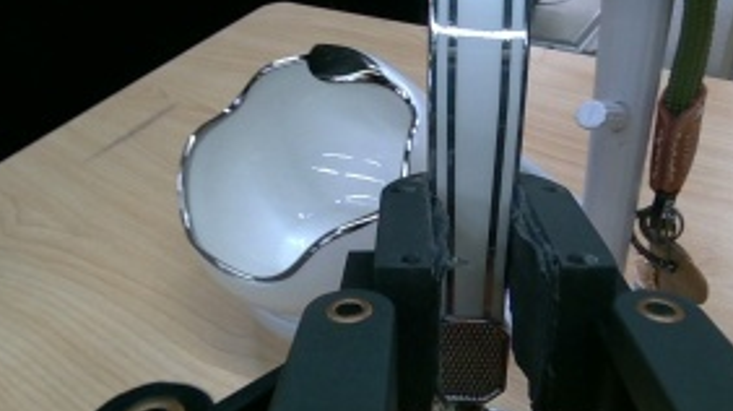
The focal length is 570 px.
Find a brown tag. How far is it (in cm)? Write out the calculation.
Location: (677, 133)
Endpoints: (653, 135), (697, 142)
Size in pixels = √((697 − 653)² + (142 − 135)²) = 45 px
True size ≈ 1.5 cm
Depth = focal length × true size / size in pixels = 570 × 1.5 / 45 = 19.0 cm
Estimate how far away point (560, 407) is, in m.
0.082
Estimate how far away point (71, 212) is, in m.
0.395
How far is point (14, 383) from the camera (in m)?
0.293
